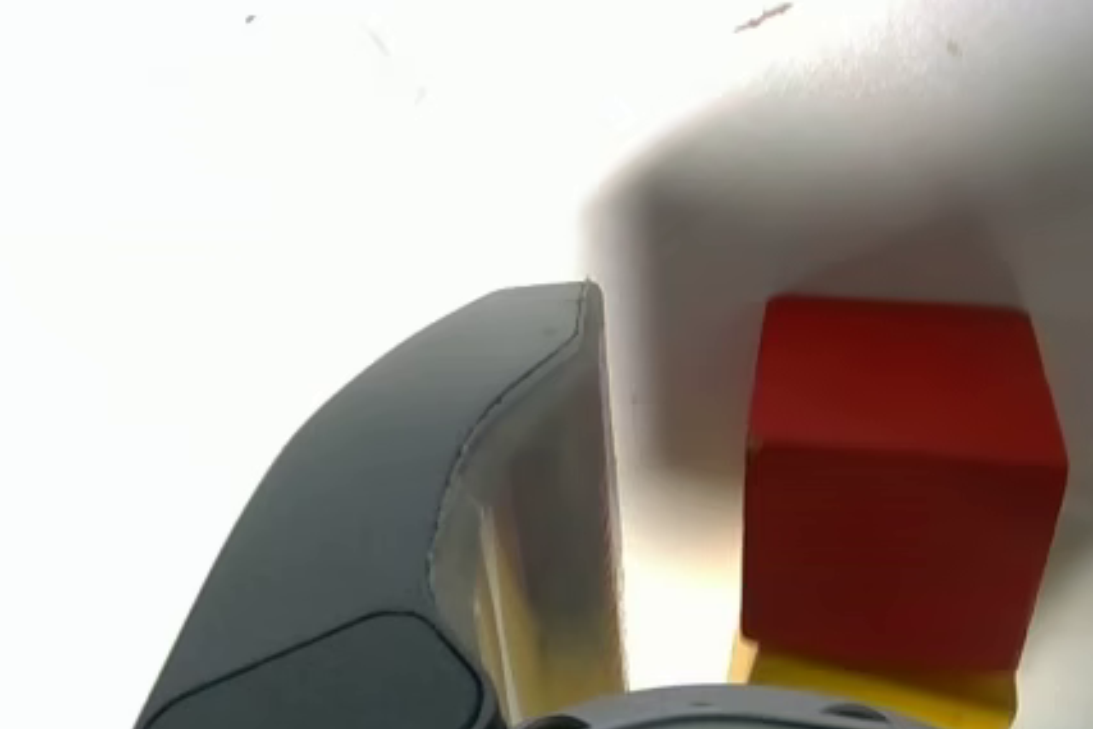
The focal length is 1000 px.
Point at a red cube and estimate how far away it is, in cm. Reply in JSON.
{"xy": [904, 474], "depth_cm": 13.0}
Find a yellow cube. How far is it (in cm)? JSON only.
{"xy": [884, 686], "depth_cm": 14.9}
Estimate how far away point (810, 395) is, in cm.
13.9
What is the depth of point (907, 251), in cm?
15.3
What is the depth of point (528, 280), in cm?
17.1
